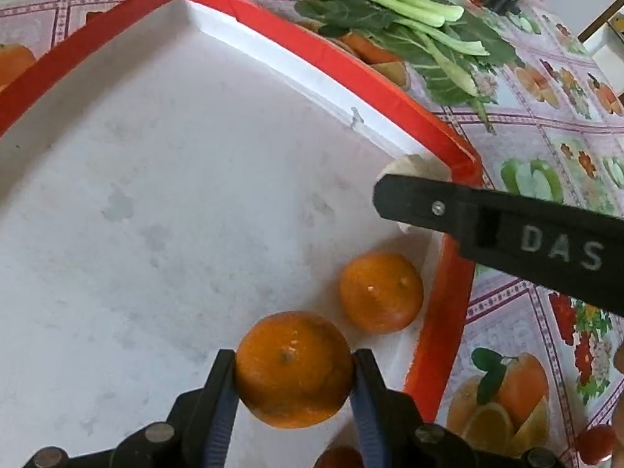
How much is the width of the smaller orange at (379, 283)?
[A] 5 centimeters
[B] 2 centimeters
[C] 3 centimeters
[C] 3 centimeters
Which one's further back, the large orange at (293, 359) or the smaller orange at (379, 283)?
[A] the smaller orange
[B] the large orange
[A] the smaller orange
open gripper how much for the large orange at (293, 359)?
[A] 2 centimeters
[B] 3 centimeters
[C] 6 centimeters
[B] 3 centimeters
